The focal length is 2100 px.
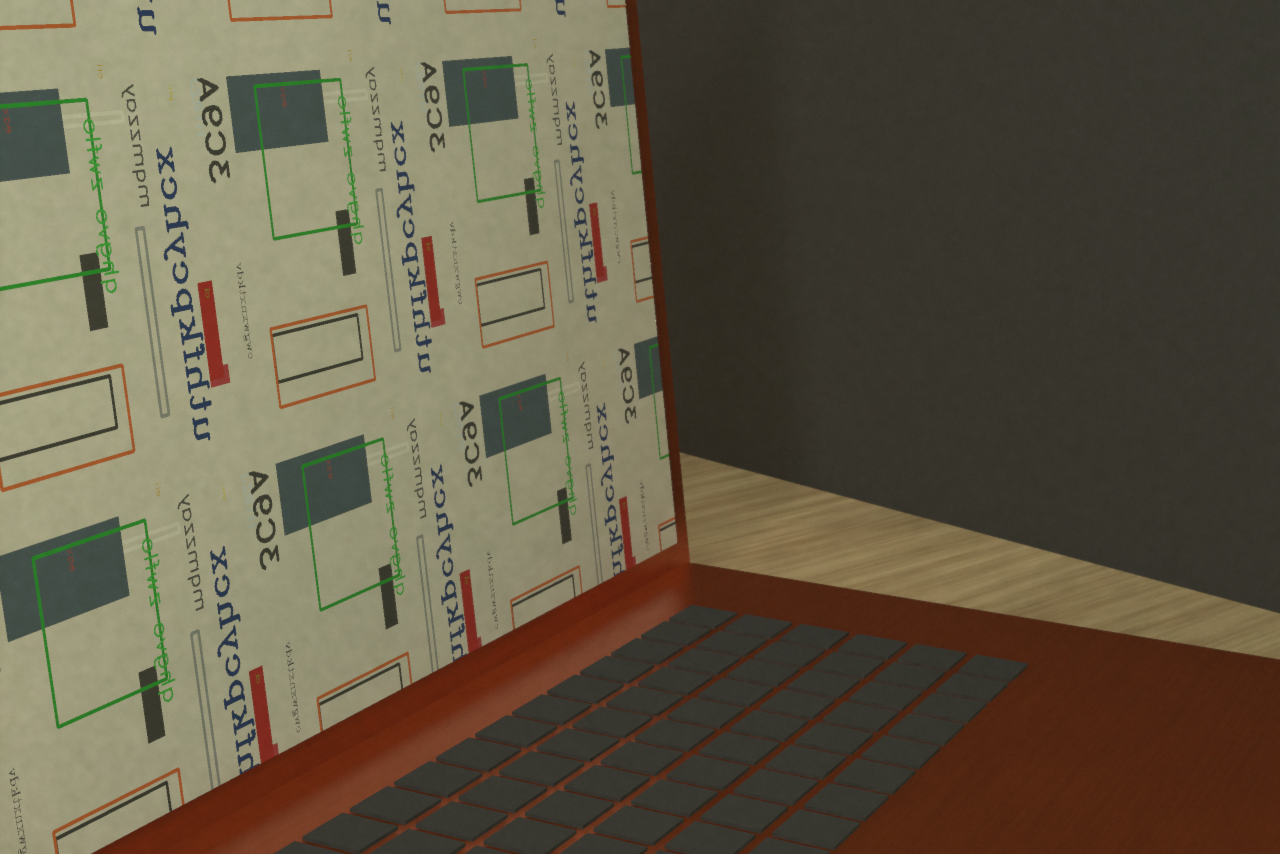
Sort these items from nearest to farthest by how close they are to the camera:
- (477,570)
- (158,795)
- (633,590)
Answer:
(158,795), (477,570), (633,590)

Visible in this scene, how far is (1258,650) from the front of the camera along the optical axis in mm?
675

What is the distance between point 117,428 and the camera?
0.471m

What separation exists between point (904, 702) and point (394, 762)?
0.476ft

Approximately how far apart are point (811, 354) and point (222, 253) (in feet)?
1.294

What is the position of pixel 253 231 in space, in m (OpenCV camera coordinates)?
(-0.095, -0.048, 0.514)

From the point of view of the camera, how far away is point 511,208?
0.620 meters

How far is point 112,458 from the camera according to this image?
47.0cm

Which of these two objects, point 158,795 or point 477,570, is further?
point 477,570

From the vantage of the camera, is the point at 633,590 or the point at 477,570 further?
the point at 633,590

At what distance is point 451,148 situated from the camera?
592 millimetres

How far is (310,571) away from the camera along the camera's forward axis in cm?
53.3

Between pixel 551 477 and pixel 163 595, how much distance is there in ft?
0.581

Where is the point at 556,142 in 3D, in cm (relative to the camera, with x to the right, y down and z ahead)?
(-2.6, -8.7, 64.3)

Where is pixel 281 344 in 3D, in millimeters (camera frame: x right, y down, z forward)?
(-90, -21, 523)

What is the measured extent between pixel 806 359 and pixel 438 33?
0.313m

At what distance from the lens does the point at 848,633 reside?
2.117ft

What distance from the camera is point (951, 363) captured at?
31.69 inches

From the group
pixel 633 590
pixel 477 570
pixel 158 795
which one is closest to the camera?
pixel 158 795

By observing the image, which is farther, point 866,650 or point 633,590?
point 633,590

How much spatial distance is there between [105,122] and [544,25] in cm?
19.9

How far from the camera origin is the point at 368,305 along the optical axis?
21.89 inches

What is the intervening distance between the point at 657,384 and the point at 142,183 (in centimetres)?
25.5
